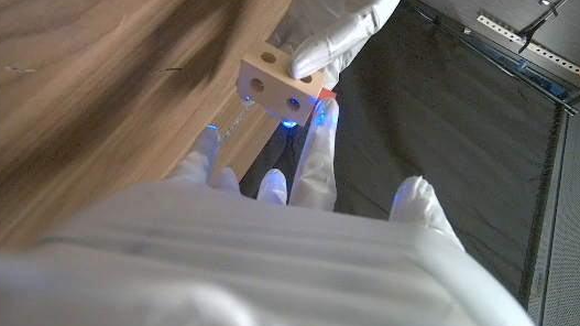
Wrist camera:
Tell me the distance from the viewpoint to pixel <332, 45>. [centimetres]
About 18 cm.
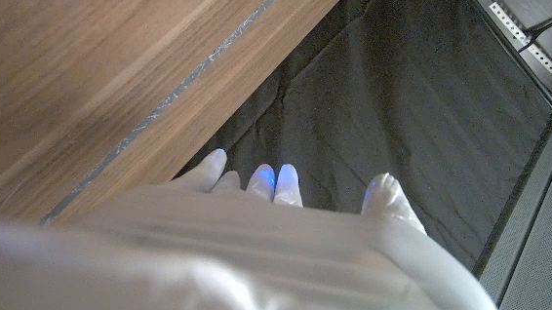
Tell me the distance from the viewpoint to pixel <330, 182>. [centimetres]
About 58 cm.
